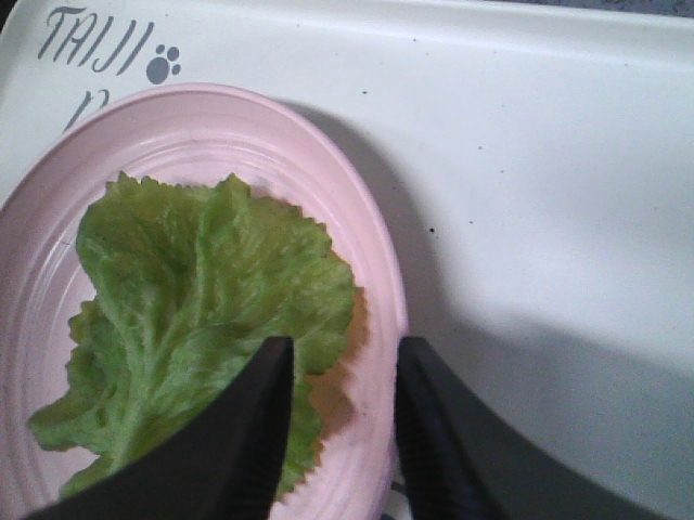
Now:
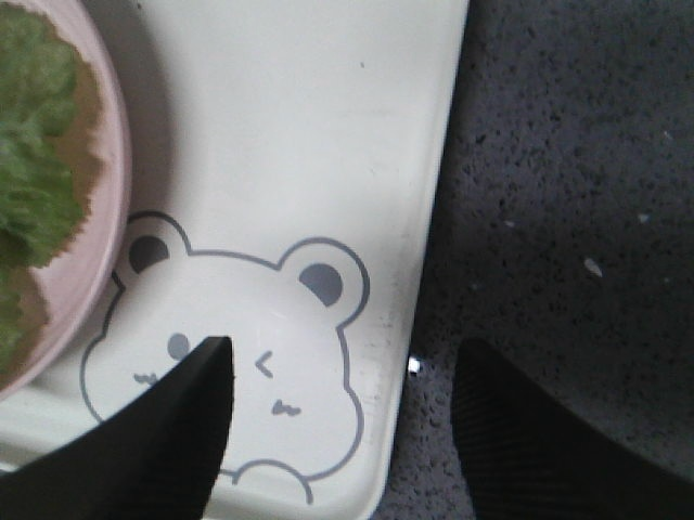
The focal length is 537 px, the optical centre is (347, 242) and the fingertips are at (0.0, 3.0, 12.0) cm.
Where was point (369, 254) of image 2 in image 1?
out of view
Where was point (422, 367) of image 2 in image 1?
out of view
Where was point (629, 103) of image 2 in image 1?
out of view
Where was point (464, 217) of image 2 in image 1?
out of view
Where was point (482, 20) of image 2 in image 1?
out of view
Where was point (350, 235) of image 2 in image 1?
out of view
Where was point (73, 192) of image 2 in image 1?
[313, 439]
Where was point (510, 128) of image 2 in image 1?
out of view
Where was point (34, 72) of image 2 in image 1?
[305, 285]
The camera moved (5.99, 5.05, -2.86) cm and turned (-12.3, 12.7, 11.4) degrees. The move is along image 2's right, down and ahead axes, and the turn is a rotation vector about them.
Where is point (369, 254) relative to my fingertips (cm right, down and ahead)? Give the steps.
In image 1: out of view, so can't triangulate
Estimated depth ≈ 19.3 cm
Right of the camera = (x − centre x) × depth ÷ focal length = (369 − 347) × 19.3 ÷ 537 = 0.8 cm
Down from the camera = (y − centre y) × depth ÷ focal length = (254 − 242) × 19.3 ÷ 537 = 0.4 cm
From the fingertips = (right, down, depth) − fingertips = (0.8, 0.4, 19.3) − (0.0, 3.0, 12.0) = (0.8, -2.6, 7.3) cm
Between the fingers? no
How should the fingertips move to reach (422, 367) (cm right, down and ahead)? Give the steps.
In image 1: out of view, so can't triangulate
Estimated depth ≈ 19.0 cm
Right of the camera = (x − centre x) × depth ÷ focal length = (422 − 347) × 19.0 ÷ 537 = 2.7 cm
Down from the camera = (y − centre y) × depth ÷ focal length = (367 − 242) × 19.0 ÷ 537 = 4.4 cm
From the fingertips = (right, down, depth) − fingertips = (2.7, 4.4, 19.0) − (0.0, 3.0, 12.0) = (2.7, 1.4, 7.0) cm
Between the fingers? no
